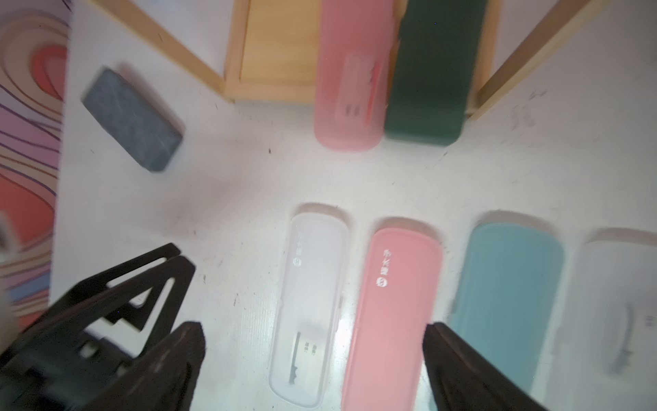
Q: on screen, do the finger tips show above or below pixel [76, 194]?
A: Below.
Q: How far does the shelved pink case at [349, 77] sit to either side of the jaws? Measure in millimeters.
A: Right 32 mm.
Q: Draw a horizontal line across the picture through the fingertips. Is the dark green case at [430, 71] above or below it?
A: Above.
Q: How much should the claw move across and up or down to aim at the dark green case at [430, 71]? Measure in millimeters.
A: Right 104 mm, up 96 mm.
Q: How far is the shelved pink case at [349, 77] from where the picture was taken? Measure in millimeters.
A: About 241 mm.
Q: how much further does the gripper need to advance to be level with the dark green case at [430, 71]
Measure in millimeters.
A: About 182 mm.
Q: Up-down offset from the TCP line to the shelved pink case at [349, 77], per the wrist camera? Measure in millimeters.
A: Up 91 mm.
